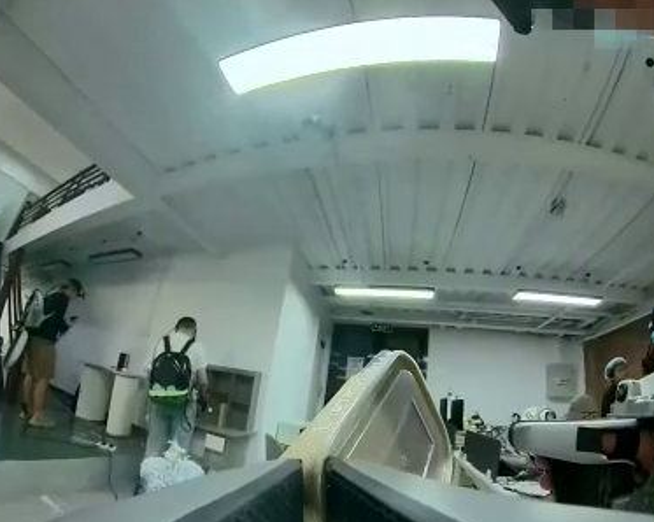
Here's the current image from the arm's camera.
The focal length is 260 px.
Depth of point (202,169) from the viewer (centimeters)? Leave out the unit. 238.6
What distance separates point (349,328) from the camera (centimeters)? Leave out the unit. 566.9
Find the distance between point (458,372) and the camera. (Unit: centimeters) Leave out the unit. 486.4
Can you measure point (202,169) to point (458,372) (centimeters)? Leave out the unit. 556.7
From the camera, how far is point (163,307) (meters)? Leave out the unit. 3.520
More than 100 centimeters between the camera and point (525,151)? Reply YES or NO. YES
